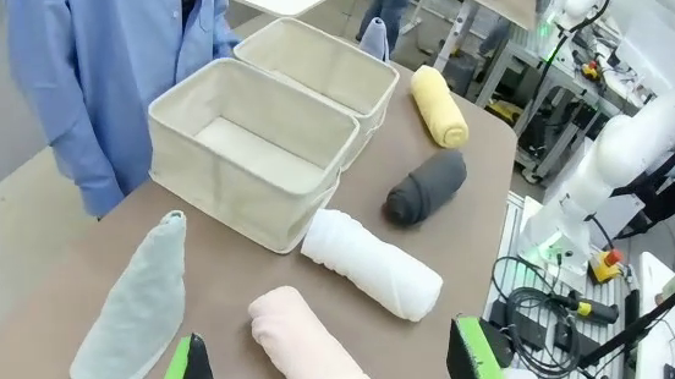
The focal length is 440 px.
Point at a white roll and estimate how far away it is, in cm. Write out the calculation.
Pixel: (388, 273)
Opposite edges: (311, 226), (434, 305)
Size in the image = √((434 − 311)² + (305 − 226)²) = 146 px
True size ≈ 21.2 cm
Depth = focal length × true size ÷ size in the image = 440 × 21.2 ÷ 146 = 63.9 cm
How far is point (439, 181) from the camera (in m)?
0.758
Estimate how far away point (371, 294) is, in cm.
63.1
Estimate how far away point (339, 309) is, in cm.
63.8
